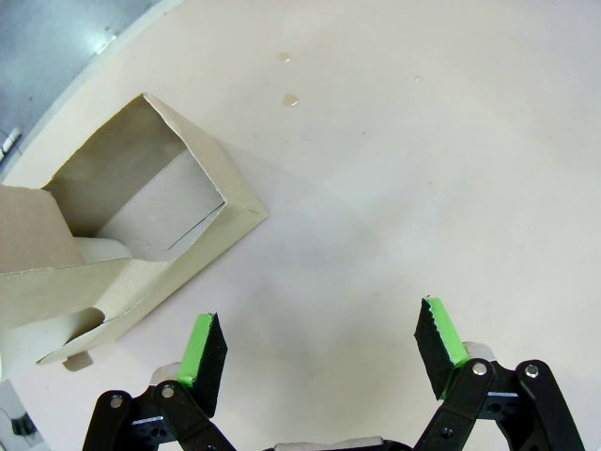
Between the surface at (x=298, y=154) and the surface at (x=437, y=34), what's the distance?

16.1 centimetres

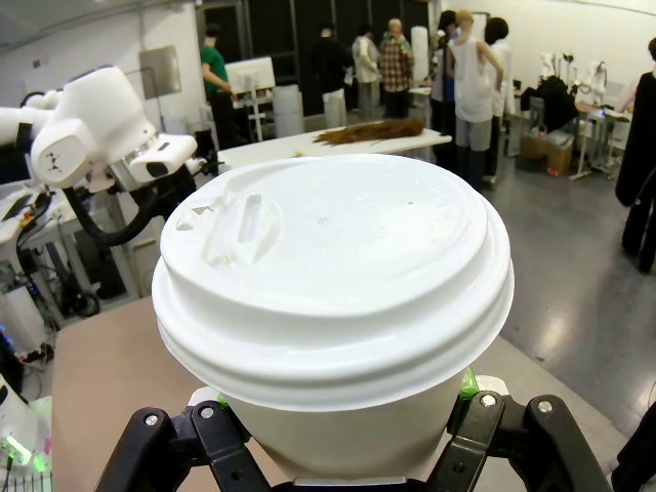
Between the surface at (x=573, y=251) and the surface at (x=84, y=198), what's the distance?

341.0 centimetres

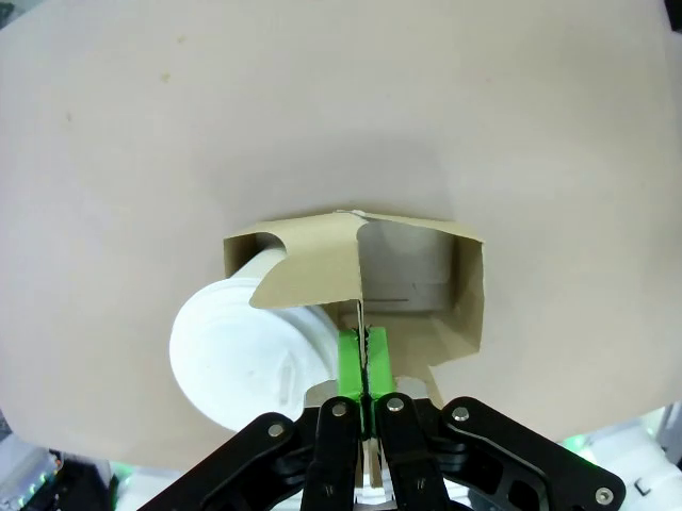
Between the surface at (x=288, y=350) and the surface at (x=612, y=240), what's the distance?

34.4 centimetres

